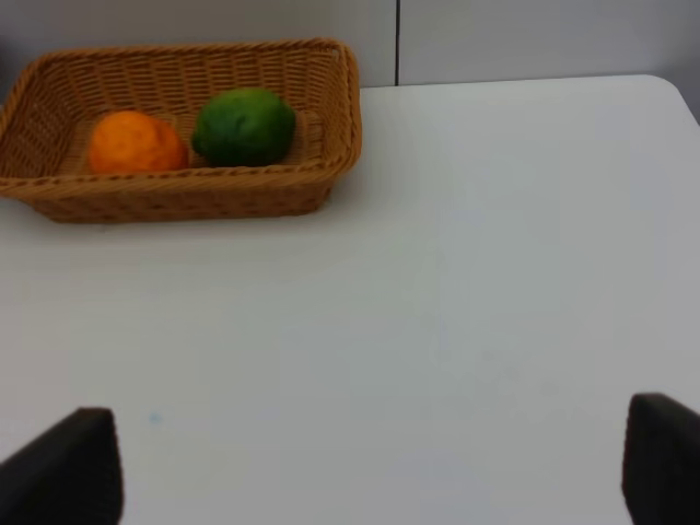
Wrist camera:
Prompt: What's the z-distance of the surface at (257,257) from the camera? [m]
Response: 0.524

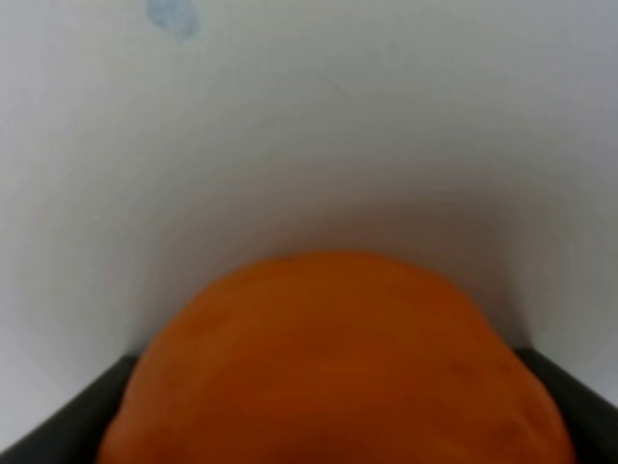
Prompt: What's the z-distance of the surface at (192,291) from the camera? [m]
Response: 0.118

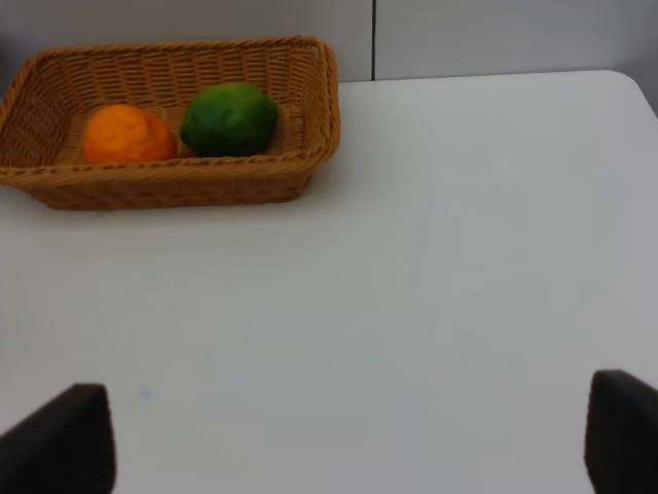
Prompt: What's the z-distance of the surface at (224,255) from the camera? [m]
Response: 0.514

